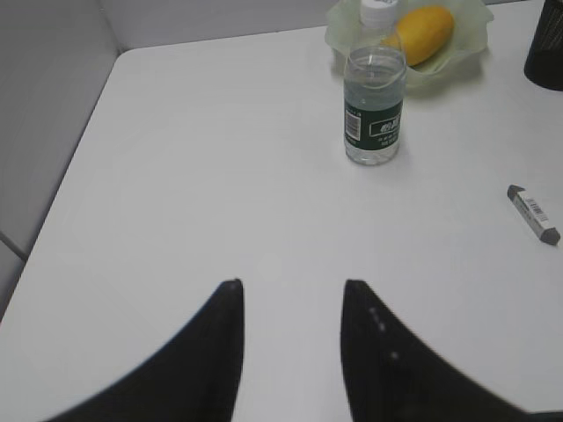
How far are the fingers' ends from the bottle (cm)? 32.4
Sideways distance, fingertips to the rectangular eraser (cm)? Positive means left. -22.2
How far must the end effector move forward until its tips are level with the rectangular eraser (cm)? 25.6
